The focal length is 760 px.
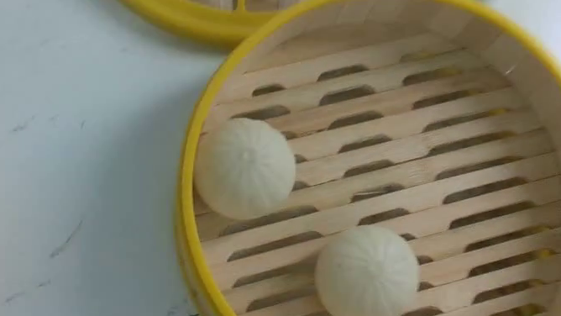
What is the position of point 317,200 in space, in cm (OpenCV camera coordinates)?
(2.0, 2.2, 39.9)

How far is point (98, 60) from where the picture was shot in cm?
42.8

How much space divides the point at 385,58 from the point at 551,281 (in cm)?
14.9

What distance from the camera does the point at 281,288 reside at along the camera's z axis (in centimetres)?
38.3

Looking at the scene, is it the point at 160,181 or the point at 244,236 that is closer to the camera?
the point at 244,236

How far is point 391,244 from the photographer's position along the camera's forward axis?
36.4 cm

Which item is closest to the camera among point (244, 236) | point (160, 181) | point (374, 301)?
point (374, 301)

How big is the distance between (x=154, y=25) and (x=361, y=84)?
0.404 feet

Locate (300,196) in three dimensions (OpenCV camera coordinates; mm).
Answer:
(10, 20, 398)

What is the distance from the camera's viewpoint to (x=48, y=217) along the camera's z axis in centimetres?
40.0

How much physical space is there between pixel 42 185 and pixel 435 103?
220mm

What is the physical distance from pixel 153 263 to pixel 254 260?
5.8cm

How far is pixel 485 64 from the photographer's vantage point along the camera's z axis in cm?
43.3

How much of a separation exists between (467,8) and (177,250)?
0.19 meters

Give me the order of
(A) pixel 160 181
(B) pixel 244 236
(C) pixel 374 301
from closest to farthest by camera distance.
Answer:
1. (C) pixel 374 301
2. (B) pixel 244 236
3. (A) pixel 160 181

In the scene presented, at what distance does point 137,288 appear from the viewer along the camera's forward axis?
39.8 cm

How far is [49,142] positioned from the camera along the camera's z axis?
0.41m

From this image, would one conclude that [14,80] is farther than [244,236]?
Yes

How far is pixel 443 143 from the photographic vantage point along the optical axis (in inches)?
16.46

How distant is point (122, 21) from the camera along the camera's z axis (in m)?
0.44

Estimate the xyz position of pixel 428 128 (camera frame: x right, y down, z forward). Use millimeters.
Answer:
(81, -16, 423)

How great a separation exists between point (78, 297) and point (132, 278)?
0.03m
